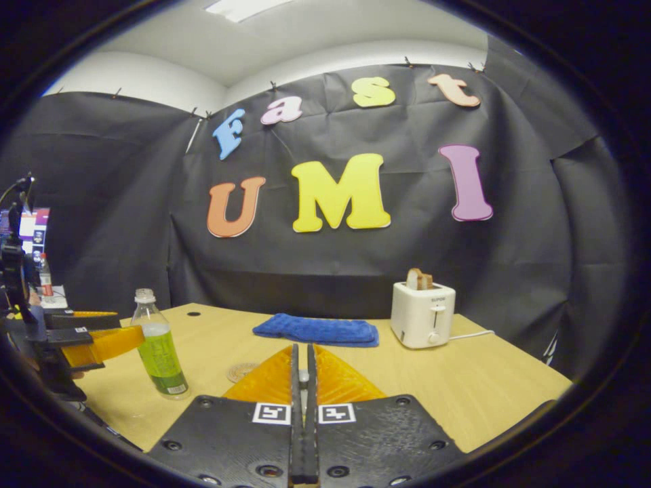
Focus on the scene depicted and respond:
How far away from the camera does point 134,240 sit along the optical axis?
2.357 feet

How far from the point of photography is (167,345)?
212mm

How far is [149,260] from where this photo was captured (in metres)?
0.777

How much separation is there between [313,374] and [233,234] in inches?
33.19

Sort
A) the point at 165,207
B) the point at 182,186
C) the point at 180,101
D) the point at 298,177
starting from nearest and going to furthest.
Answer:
the point at 298,177
the point at 165,207
the point at 182,186
the point at 180,101

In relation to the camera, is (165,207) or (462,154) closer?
(462,154)

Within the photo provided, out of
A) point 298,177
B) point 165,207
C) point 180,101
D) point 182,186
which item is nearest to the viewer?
point 298,177

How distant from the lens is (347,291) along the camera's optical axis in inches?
27.44

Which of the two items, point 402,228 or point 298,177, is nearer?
point 402,228

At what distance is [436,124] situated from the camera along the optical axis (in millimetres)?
636

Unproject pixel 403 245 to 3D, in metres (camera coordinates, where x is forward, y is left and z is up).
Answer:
(0.655, -0.245, -0.005)

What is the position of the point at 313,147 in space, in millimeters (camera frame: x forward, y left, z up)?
(803, 40, 440)

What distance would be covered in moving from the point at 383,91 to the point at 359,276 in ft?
2.980

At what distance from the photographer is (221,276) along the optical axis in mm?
835

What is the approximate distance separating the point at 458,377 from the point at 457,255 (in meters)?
0.438

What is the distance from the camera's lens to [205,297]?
86.3cm

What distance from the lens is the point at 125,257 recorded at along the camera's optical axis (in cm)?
66.6

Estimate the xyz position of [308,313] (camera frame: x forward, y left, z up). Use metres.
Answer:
(0.732, 0.055, -0.276)

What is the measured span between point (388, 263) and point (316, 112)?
79.6cm

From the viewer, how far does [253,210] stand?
2.739 ft

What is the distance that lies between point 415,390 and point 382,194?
62.9 cm

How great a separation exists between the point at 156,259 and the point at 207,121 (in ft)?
3.511

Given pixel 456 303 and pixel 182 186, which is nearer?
pixel 456 303
